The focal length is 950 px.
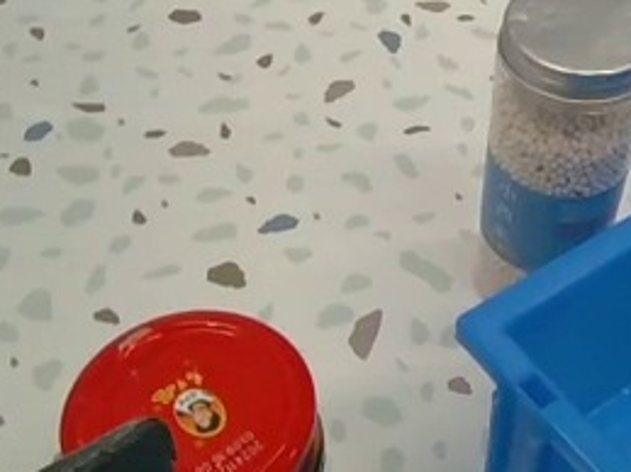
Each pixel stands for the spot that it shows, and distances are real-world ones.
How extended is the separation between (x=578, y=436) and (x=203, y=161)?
295mm

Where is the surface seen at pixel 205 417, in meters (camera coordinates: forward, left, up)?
(0.257, 0.028, -0.048)

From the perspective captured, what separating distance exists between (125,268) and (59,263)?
31 mm

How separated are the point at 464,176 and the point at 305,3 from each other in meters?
0.17

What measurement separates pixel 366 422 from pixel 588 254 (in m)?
0.14

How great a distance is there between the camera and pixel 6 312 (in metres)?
0.46

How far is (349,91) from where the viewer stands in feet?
1.78

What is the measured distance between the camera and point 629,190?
0.48 meters

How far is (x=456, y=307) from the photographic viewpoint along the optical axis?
1.441 feet

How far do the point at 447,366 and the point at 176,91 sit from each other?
0.23 meters

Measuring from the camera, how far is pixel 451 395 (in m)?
0.41

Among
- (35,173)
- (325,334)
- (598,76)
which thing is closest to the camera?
(598,76)

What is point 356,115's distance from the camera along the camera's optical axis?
53.0 centimetres

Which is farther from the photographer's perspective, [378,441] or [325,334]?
[325,334]

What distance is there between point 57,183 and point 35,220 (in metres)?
0.03

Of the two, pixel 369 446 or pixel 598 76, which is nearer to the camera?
pixel 598 76

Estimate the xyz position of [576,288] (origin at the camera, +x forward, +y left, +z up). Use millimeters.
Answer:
(308, -86, -17)

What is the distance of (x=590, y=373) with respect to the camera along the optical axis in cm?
36.3

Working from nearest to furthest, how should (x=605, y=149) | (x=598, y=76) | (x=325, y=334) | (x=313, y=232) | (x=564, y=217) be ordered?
1. (x=598, y=76)
2. (x=605, y=149)
3. (x=564, y=217)
4. (x=325, y=334)
5. (x=313, y=232)

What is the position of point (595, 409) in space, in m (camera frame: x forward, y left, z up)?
(0.391, -0.119, -0.074)

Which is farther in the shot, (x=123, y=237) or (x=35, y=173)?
(x=35, y=173)

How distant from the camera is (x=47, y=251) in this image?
1.577ft

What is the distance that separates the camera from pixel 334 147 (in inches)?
20.25
